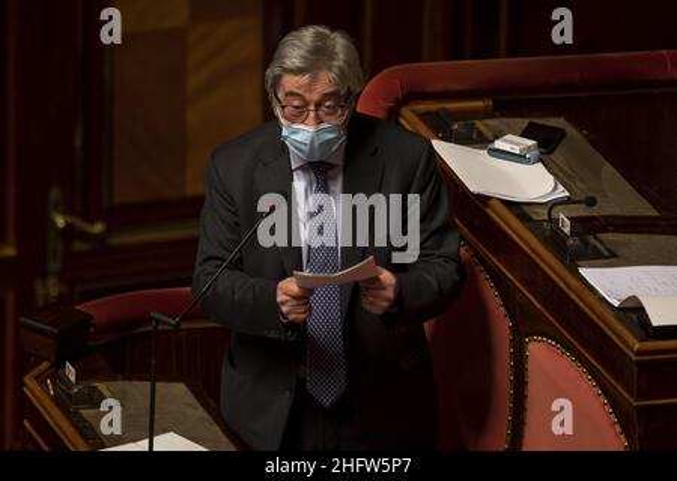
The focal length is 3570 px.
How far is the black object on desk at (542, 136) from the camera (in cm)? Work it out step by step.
Opposite edges: (528, 122), (558, 146)
Actual span: about 9.4 cm
Span in the image = sqrt((558 - 528)^2 + (146 - 122)^2) = 38 px
Distance = focal length * actual span / span in the image = 3570 * 9.4 / 38 = 883.1 cm
